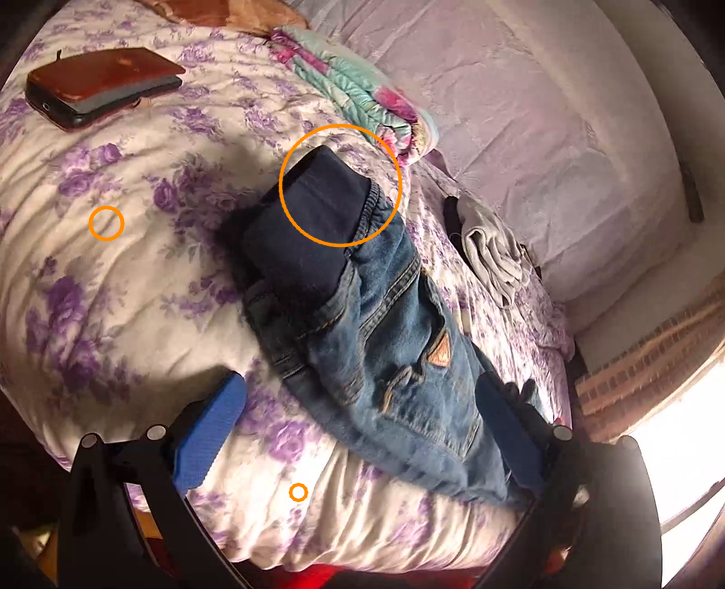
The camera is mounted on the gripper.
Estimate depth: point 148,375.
7.8cm.
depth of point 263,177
17.8cm.
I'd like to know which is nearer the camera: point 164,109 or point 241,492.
Point 241,492.
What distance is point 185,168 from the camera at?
12.3cm.
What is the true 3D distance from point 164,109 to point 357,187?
16.6cm.
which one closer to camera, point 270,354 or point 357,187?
Point 270,354.
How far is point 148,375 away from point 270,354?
5.5cm.
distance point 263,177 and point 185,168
6.4cm.
